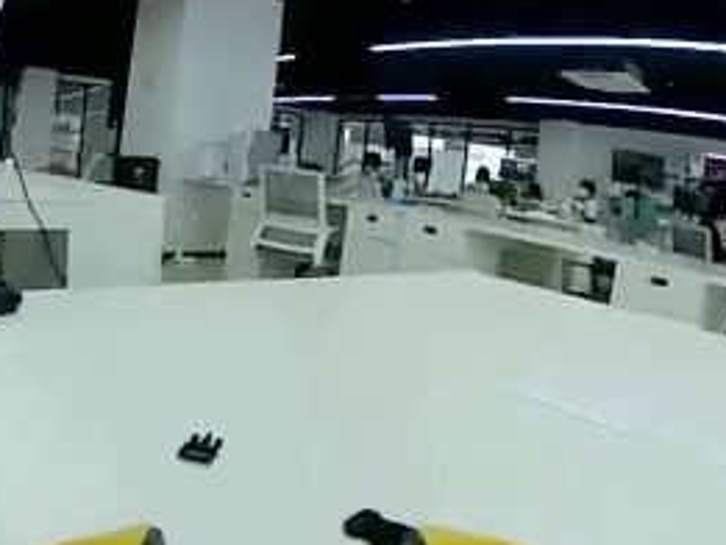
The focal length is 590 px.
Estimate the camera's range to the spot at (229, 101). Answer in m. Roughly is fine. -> 5.0 m
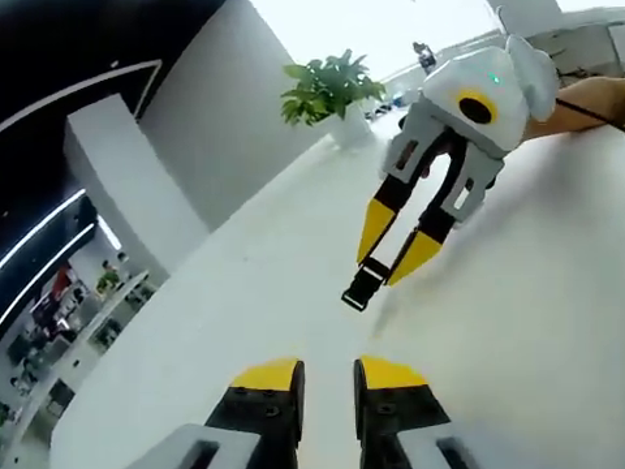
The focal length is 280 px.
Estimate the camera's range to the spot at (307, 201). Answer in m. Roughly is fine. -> 0.6 m
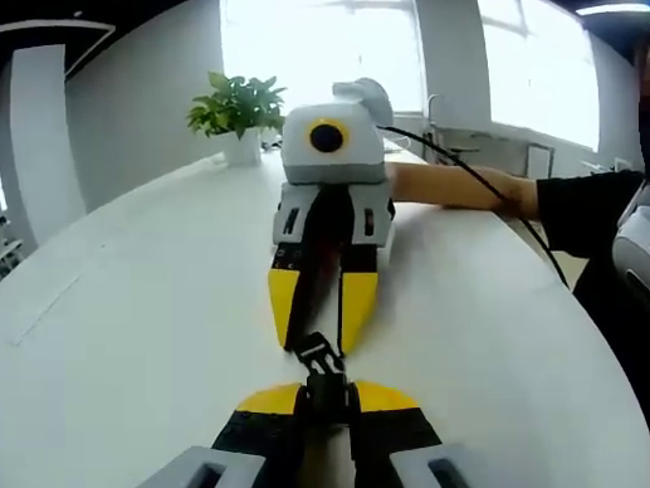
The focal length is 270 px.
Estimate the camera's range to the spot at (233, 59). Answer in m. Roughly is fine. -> 2.0 m
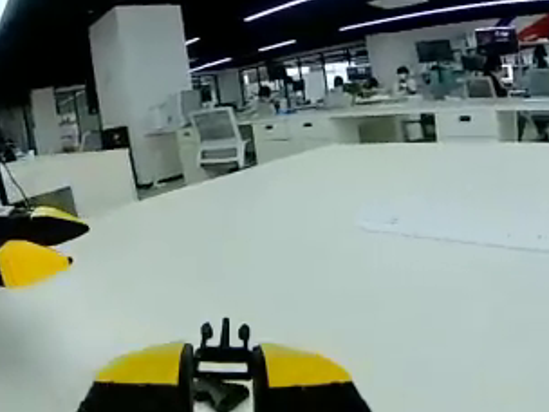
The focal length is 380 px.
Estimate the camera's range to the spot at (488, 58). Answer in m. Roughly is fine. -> 4.2 m
